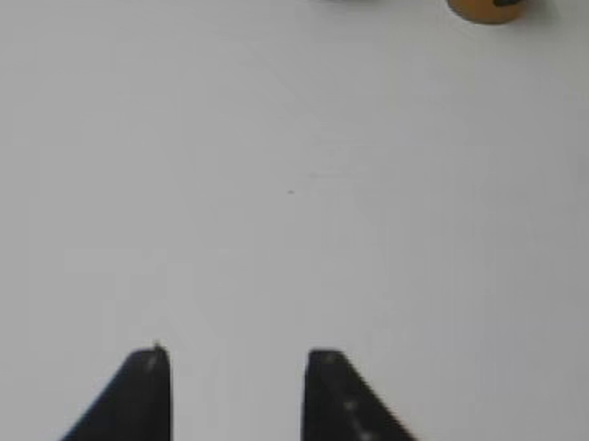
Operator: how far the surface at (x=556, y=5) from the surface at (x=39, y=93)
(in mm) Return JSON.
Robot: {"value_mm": 355}
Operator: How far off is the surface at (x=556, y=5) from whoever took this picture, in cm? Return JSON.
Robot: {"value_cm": 56.2}
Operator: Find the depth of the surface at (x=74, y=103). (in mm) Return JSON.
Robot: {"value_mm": 469}
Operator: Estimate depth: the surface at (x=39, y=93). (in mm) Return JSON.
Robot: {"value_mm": 472}
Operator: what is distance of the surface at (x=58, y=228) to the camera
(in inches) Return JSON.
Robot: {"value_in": 16.2}
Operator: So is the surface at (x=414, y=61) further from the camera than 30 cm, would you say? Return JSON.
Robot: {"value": true}
